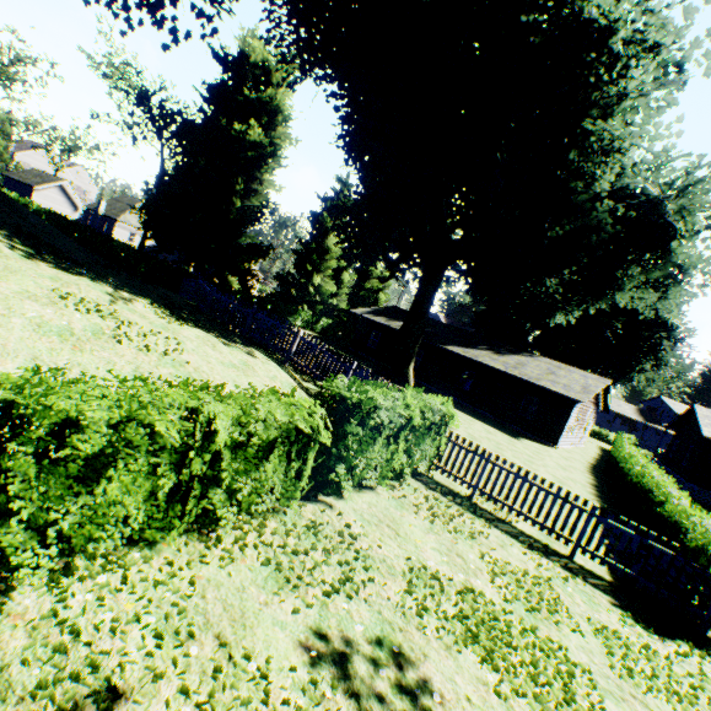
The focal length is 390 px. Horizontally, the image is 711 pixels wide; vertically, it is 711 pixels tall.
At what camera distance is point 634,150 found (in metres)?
19.8

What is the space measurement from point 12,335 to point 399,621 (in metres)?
6.87

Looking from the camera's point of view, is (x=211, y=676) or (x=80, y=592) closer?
(x=211, y=676)

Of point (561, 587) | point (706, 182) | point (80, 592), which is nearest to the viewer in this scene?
point (80, 592)

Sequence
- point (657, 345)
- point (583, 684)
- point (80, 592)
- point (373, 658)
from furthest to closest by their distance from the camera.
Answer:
point (657, 345), point (583, 684), point (373, 658), point (80, 592)

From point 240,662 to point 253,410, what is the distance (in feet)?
8.52

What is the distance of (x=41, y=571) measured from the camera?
356 centimetres

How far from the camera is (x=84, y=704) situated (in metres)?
2.96

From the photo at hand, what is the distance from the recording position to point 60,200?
50.5 metres

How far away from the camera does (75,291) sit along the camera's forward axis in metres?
8.72

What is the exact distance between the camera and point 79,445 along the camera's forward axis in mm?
3417

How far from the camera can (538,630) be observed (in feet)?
19.7

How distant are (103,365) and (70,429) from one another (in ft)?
12.0

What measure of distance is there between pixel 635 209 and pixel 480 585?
20.8 m

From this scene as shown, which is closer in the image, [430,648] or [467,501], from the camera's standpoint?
[430,648]

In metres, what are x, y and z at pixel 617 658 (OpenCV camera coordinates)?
(4.02, 4.66, 6.09)

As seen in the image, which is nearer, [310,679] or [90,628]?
[90,628]

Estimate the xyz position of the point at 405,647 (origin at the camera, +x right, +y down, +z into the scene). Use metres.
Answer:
(0.59, 3.45, 4.68)

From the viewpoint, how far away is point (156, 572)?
434cm

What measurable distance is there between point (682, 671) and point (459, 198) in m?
30.3

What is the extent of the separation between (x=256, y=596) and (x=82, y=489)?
224cm

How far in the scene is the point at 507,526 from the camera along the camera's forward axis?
965cm

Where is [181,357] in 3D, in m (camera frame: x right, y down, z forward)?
(-3.85, 0.05, 8.69)
